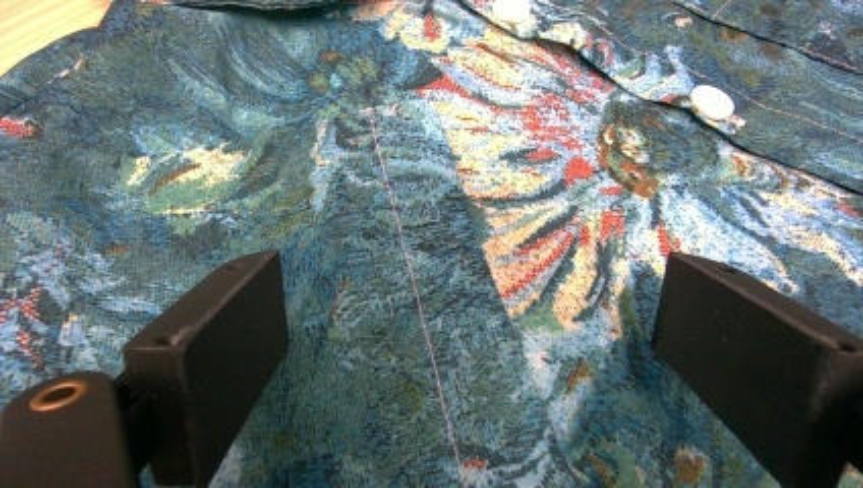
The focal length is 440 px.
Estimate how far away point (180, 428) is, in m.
0.062
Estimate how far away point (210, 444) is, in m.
0.067
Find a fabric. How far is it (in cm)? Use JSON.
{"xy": [475, 167], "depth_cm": 15.3}
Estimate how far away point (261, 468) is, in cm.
10.7
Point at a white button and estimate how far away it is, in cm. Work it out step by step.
Pixel: (711, 100)
Edges: (696, 87), (727, 119)
Size in the image = √((727 − 696)² + (119 − 87)²) = 45 px
Physical size ≈ 1.8 cm
Depth = focal length × physical size ÷ size in the image = 440 × 1.8 ÷ 45 = 17.6 cm
